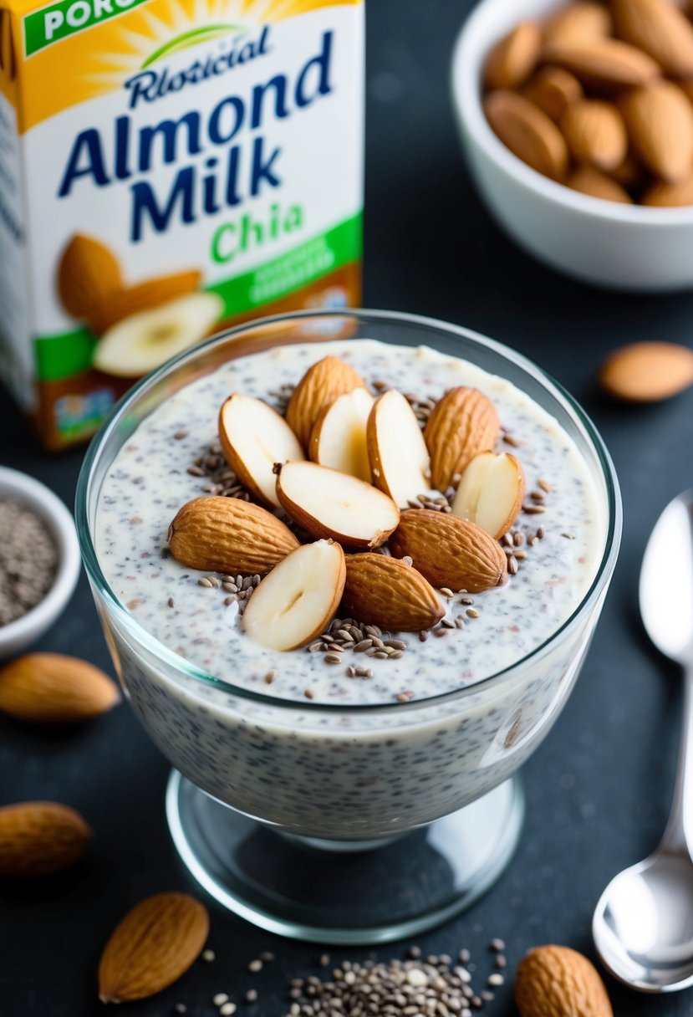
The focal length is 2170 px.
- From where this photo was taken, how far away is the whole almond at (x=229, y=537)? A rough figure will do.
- It's roughly 16 inches from the lens.
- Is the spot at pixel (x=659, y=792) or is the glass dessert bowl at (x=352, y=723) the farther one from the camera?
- My answer is the spot at pixel (x=659, y=792).
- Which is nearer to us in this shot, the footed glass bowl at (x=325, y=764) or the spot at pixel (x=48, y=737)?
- The footed glass bowl at (x=325, y=764) is nearer the lens.
